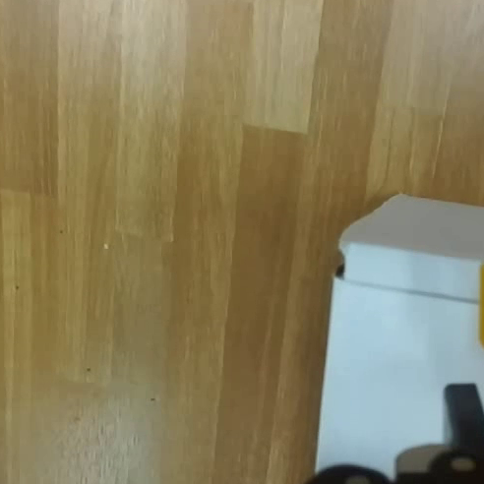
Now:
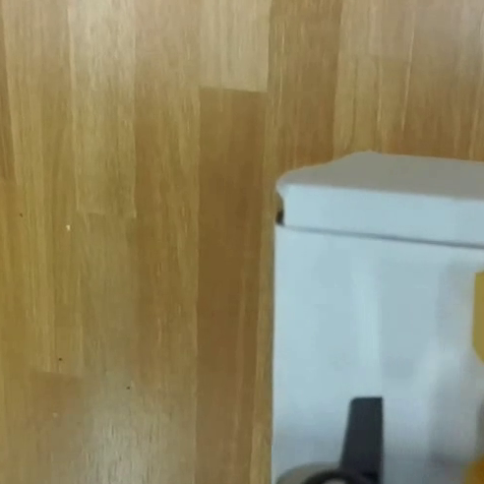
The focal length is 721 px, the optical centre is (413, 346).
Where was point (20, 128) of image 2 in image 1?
[66, 151]
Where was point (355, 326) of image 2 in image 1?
[402, 372]
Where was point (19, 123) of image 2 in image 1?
[66, 146]
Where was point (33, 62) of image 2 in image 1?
[85, 91]
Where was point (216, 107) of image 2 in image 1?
[258, 145]
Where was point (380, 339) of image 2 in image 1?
[423, 385]
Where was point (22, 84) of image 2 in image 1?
[72, 110]
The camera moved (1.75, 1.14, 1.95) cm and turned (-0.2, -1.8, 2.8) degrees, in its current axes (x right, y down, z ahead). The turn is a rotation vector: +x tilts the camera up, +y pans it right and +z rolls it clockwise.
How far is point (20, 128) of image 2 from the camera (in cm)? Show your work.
Match in image 1: (66, 151)
Lens distortion: small
Corrected for the turn = (66, 151) rotated by (0.2, 1.8, -2.8) degrees = (84, 168)
Parallax in x = 84 - 20 = 64 px
Pixels from centre = 84 - 413 = -329 px
Depth = (focal length · move right - pixels from centre · move ahead) / parallax = (721 · 1.75 - (-329) · 1.95) / 64 = (1261.75 - (-641.55)) / 64 = 1903.3 / 64 = 29.7 cm
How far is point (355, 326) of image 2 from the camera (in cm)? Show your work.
Match in image 1: (402, 372)
Lens distortion: small
Corrected for the turn = (402, 372) rotated by (0.2, 1.8, -2.8) degrees = (426, 369)
Parallax in x = 426 - 355 = 71 px
Pixels from centre = 426 - 413 = 13 px
Depth = (focal length · move right - pixels from centre · move ahead) / parallax = (721 · 1.75 - 13 · 1.95) / 71 = (1261.75 - 25.35) / 71 = 1236.4 / 71 = 17.4 cm
